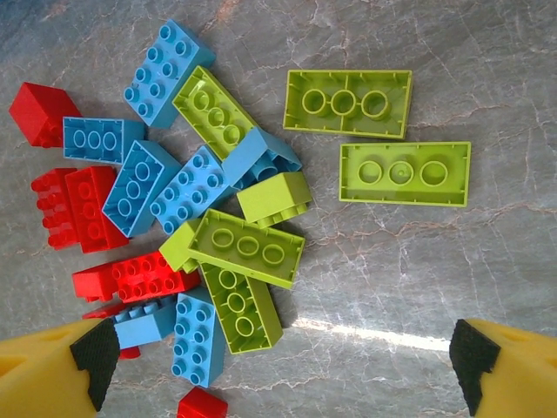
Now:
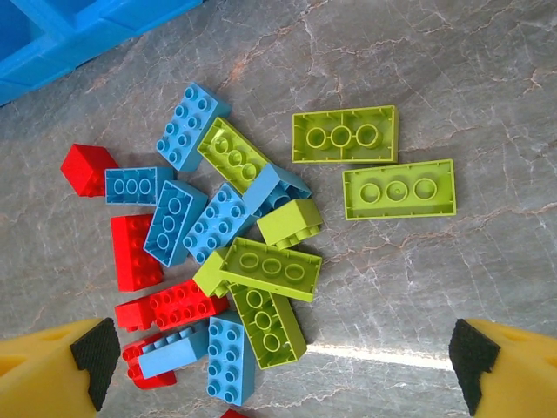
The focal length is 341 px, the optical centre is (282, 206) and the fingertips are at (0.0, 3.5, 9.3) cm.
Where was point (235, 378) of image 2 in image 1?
[203, 360]
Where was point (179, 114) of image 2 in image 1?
[152, 58]
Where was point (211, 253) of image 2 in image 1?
[182, 225]
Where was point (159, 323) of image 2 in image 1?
[122, 295]
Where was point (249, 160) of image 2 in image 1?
[232, 121]
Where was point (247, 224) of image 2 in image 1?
[225, 195]
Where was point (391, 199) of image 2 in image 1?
[393, 181]
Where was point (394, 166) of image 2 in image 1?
[401, 144]
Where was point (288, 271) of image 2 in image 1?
[266, 252]
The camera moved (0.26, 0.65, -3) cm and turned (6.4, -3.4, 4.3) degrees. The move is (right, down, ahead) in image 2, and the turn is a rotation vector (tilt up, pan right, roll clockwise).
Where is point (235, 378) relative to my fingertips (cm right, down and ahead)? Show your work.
Same point in image 1: (203, 360)
Lens distortion: small
Without the rotation = (203, 360) rotated by (-6.4, 3.4, -4.3) degrees = (234, 412)
Shift in y = 412 - 378 = 34 px
Pixels from centre = 412 - 206 = 206 px
Depth = (focal length × move down - pixels from centre × move ahead) / shift = (341 × 0.65 - 206 × (-3)) / 34 = (221.65 - (-618)) / 34 = 839.65 / 34 = 24.7 cm
Right of the camera = (x - centre x) × depth / focal length = (235 - 282) × 24.7 / 341 = -3.4 cm
Down from the camera = (y - centre y) × depth / focal length = (378 - 206) × 24.7 / 341 = 12.5 cm
Offset = (right, down, depth) - fingertips = (-3.4, 12.5, 24.7) - (0.0, 3.5, 9.3) = (-3.4, 9.0, 15.4) cm
If I closed now, would that point be between the fingertips? no
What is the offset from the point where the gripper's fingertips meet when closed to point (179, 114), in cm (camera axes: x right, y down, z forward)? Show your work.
Same point in image 1: (152, 58)
Lens distortion: small
Without the rotation = (152, 58) rotated by (-6.4, 3.4, -4.3) degrees = (171, 113)
Shift in x = 171 - 179 = -8 px, too small to triangulate
Depth by eye ≈ 26.7 cm
Right of the camera = (x - centre x) × depth / focal length = (179 - 282) × 26.7 / 341 = -8.1 cm
Down from the camera = (y - centre y) × depth / focal length = (114 - 206) × 26.7 / 341 = -7.2 cm
Offset = (right, down, depth) - fingertips = (-8.1, -7.2, 26.7) - (0.0, 3.5, 9.3) = (-8.1, -10.7, 17.4) cm
If I closed now, would that point be between the fingertips? no
